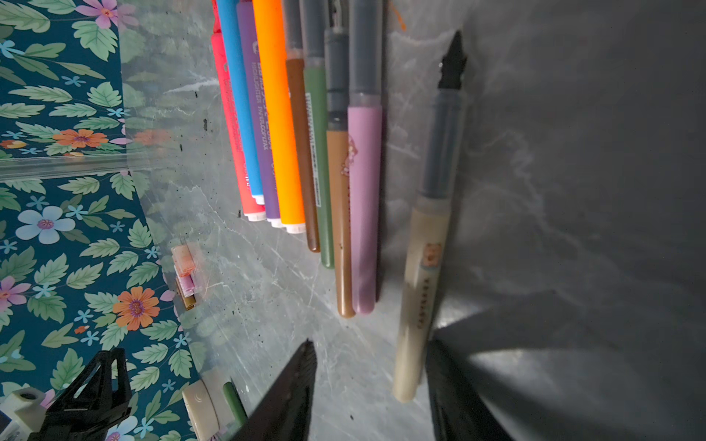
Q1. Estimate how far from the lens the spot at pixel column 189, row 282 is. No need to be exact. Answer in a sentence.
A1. From where the picture was taken, the spot at pixel column 189, row 282 is about 40 cm away.

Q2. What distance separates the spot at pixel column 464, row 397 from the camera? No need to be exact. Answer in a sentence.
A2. The spot at pixel column 464, row 397 has a depth from the camera of 7 cm.

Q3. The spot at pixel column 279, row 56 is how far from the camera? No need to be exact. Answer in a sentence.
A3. The spot at pixel column 279, row 56 appears at a camera distance of 10 cm.

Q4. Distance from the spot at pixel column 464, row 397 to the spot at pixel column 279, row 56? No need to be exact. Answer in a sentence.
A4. Taking depth into account, the spot at pixel column 279, row 56 and the spot at pixel column 464, row 397 are 13 cm apart.

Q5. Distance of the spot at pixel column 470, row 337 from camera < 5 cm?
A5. no

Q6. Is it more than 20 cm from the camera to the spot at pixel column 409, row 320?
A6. no

